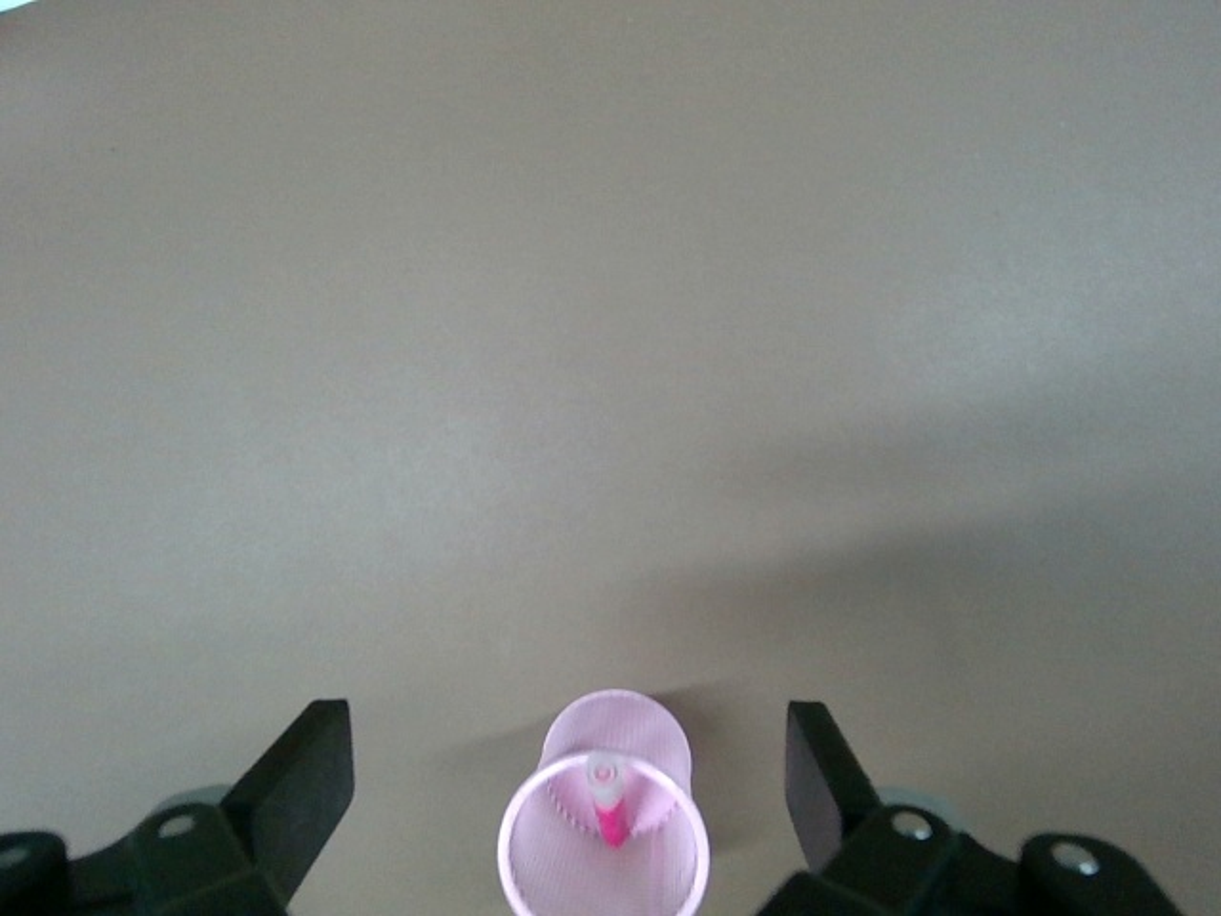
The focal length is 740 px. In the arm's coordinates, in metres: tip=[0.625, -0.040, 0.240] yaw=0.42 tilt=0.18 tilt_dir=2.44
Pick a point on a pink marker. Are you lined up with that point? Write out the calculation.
Pink marker: at (603, 773)
Spot straight below the gripper: (633, 611)
Gap right in the picture: about -0.009 m
Gap up in the picture: about -0.057 m
Picture right, in the arm's axes = (cos(yaw), sin(yaw)) = (cos(0.42), sin(0.42)) = (0.913, 0.408)
Picture up, in the arm's axes = (-sin(yaw), cos(yaw)) = (-0.408, 0.913)
Move = gap right * picture right + gap up * picture up = -0.009 * (0.913, 0.408) + (-0.057) * (-0.408, 0.913) = (0.015, -0.056) m
Goal = tip + move = (0.625, -0.040) + (0.015, -0.056) = (0.640, -0.096) m
Distance to move = sqrt(0.015^2 + (-0.056)^2) = 0.058 m
Lined up (within 0.02 m)? 0.058 >= 0.02, so no
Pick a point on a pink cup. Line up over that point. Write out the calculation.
Pink cup: at (565, 857)
Spot straight below the gripper: (633, 611)
Gap right in the picture: about -0.037 m
Gap up in the picture: about -0.122 m
Picture right, in the arm's axes = (cos(yaw), sin(yaw)) = (cos(0.42), sin(0.42)) = (0.913, 0.408)
Picture up, in the arm's axes = (-sin(yaw), cos(yaw)) = (-0.408, 0.913)
Move = gap right * picture right + gap up * picture up = -0.037 * (0.913, 0.408) + (-0.122) * (-0.408, 0.913) = (0.016, -0.126) m
Goal = tip + move = (0.625, -0.040) + (0.016, -0.126) = (0.641, -0.166) m
Distance to move = sqrt(0.016^2 + (-0.126)^2) = 0.127 m
Lined up already (within 0.02 m)? 0.127 >= 0.02, so no
